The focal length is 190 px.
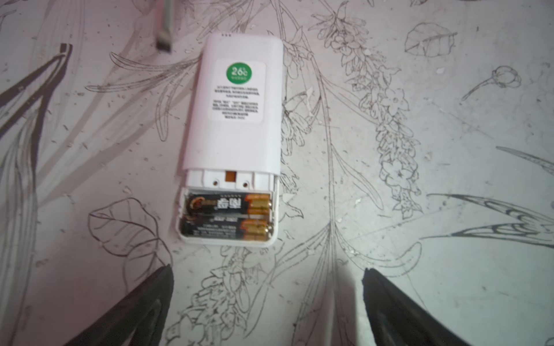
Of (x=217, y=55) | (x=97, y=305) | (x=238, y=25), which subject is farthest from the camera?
(x=238, y=25)

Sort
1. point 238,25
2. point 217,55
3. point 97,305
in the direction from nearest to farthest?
point 97,305 → point 217,55 → point 238,25

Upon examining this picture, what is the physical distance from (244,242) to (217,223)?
0.017m

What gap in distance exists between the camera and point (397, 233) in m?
0.112

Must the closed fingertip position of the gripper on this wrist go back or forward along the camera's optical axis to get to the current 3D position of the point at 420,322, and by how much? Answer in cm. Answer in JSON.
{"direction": "back", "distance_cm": 3.3}

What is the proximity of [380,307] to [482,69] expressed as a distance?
0.183 m

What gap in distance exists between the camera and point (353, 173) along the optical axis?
0.400ft

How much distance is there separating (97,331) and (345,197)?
0.120 metres

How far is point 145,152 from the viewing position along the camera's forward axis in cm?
12.4

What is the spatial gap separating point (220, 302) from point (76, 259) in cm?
8.1

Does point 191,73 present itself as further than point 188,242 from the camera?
Yes

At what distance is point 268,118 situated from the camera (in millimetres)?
113

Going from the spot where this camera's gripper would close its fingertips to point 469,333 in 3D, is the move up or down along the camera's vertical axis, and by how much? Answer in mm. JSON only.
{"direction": "down", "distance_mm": 26}

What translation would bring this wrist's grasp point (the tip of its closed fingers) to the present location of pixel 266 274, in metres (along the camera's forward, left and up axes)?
(0.011, -0.001, -0.002)

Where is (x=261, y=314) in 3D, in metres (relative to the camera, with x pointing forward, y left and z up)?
(0.099, 0.002, -0.069)

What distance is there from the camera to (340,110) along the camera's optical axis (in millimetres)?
135

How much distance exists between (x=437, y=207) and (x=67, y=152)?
23.1cm

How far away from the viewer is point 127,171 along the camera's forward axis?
0.120 m

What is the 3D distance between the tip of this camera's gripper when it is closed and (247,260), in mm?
16

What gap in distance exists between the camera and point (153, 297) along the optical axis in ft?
0.264

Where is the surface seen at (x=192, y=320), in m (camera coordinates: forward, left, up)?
(0.098, 0.037, -0.071)

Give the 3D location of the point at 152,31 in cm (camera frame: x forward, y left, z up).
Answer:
(15.4, 9.0, 10.2)

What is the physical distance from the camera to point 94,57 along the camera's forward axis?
5.74 inches

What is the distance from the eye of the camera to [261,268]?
106 mm

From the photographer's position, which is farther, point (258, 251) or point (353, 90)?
point (353, 90)

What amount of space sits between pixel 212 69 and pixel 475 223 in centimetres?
17.9

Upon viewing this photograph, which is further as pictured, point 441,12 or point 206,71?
point 441,12
